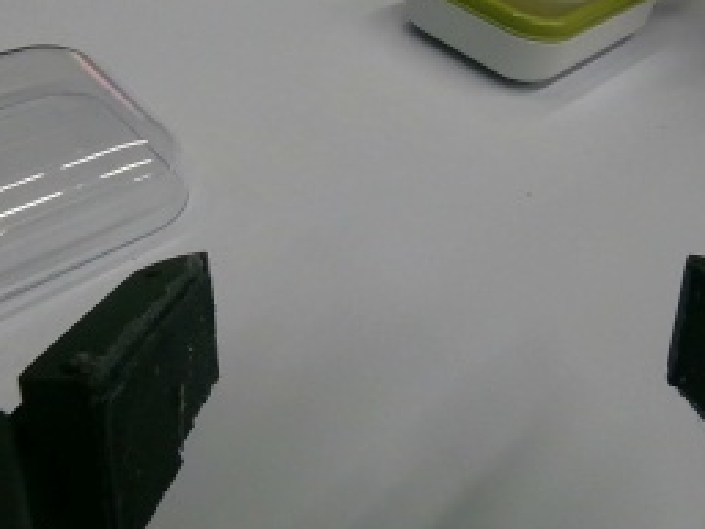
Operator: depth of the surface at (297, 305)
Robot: 19 cm
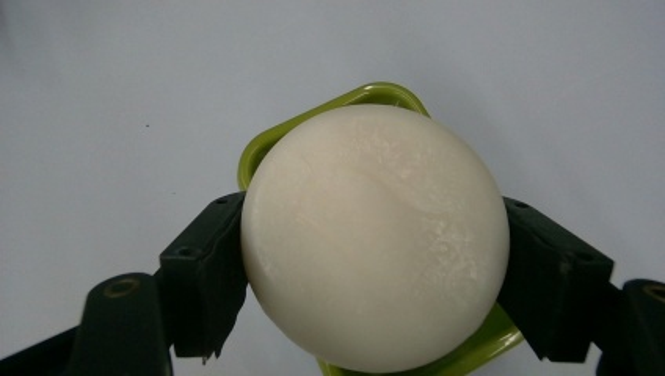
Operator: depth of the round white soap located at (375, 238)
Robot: 7 cm
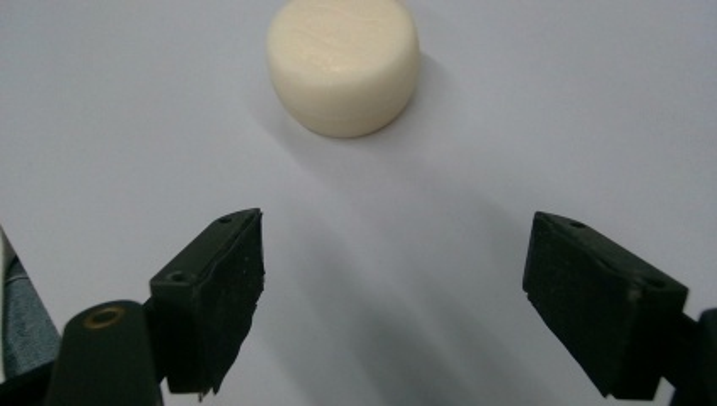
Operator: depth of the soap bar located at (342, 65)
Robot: 14 cm
